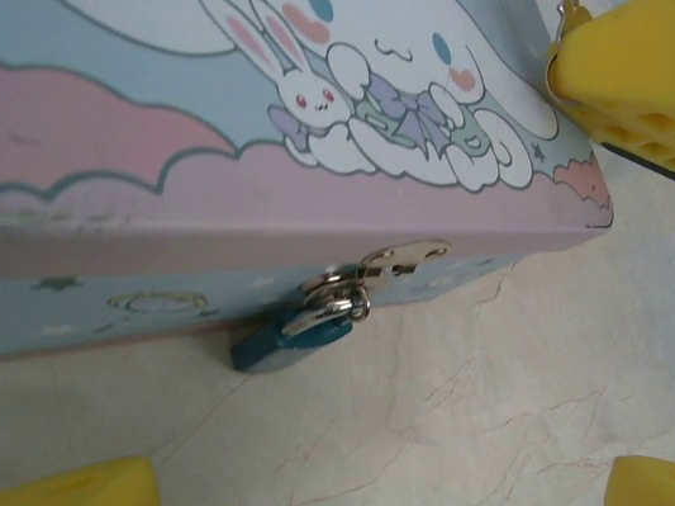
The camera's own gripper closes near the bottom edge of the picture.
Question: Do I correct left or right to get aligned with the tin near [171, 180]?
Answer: left

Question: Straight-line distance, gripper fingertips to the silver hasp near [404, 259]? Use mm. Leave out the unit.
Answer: 45

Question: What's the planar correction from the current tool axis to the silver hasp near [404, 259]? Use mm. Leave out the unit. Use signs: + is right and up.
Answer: 5, 32

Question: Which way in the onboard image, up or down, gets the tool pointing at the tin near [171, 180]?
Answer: up

